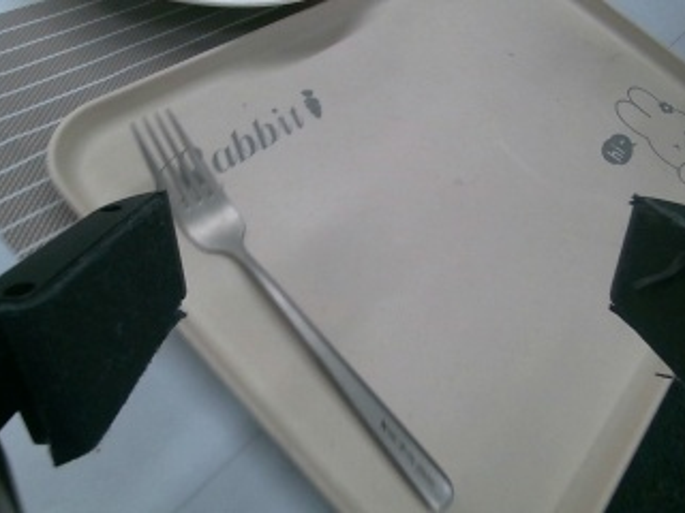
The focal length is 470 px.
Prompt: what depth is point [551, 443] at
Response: 18.8 cm

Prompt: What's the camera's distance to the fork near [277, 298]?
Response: 19.5 cm

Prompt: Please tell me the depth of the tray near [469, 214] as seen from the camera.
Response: 23.5 cm

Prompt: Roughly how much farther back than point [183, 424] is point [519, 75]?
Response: 12.5 cm

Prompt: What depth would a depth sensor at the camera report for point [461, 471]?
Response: 17.6 cm

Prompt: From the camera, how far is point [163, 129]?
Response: 22.4 cm

